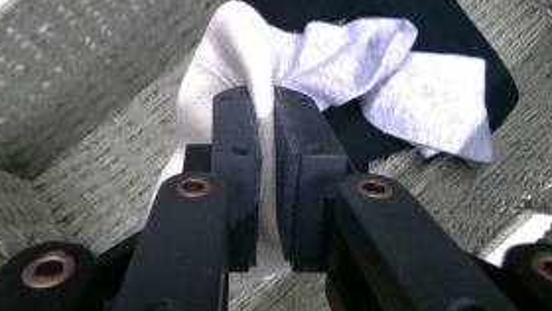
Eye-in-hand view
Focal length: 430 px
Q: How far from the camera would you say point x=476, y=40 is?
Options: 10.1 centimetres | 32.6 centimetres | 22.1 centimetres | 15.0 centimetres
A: 32.6 centimetres
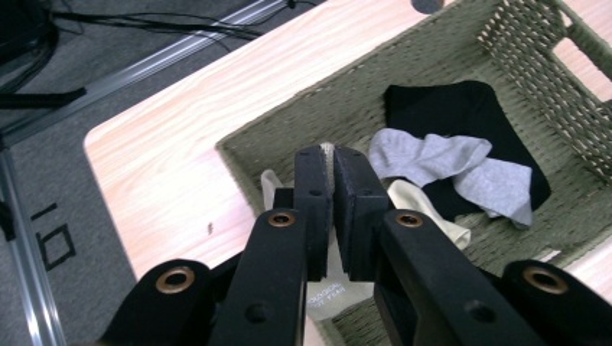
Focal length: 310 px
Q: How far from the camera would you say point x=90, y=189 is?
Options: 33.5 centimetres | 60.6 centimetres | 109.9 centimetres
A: 109.9 centimetres
